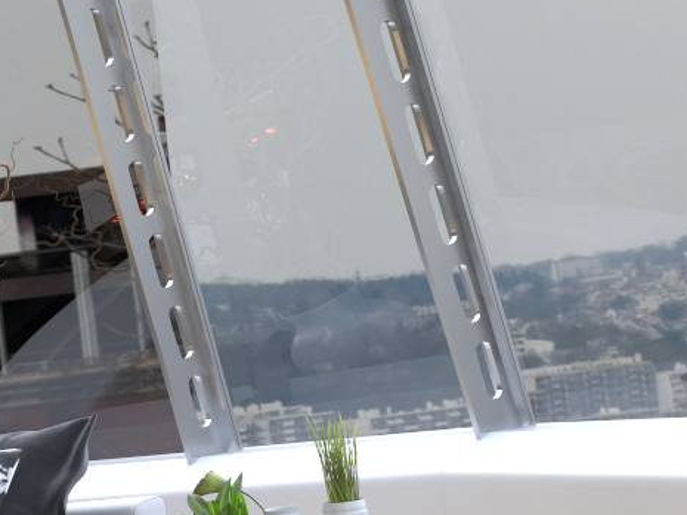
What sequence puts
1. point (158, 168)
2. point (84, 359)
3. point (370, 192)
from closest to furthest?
point (370, 192) < point (158, 168) < point (84, 359)

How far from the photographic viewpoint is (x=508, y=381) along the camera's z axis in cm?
482

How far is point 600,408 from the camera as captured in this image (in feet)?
14.7

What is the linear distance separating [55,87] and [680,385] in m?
2.76

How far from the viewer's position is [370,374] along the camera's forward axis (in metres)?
5.09

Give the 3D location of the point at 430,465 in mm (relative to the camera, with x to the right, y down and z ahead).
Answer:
(303, 723, 4519)

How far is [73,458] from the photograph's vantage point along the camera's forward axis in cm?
387

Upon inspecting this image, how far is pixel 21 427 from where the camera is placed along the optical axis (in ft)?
19.3

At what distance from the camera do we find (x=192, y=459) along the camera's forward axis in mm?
5198

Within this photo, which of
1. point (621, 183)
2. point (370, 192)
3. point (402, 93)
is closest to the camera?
point (621, 183)

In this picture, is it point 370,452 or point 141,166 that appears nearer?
point 370,452

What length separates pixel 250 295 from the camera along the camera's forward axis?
5215 millimetres

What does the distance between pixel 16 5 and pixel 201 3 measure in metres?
0.84

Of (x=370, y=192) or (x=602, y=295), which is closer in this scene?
(x=602, y=295)

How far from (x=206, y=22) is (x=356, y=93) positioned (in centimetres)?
66

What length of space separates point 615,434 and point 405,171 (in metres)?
1.15

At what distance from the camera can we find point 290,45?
4856mm

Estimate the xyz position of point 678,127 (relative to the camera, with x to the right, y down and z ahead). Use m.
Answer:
(0.97, -0.38, 3.78)

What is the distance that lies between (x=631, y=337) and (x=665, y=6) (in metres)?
1.12

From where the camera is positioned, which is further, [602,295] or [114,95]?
[114,95]

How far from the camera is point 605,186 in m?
4.11

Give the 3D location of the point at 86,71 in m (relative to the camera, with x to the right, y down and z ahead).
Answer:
(-0.95, -0.69, 4.93)

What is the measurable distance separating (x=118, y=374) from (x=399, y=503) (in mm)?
1615
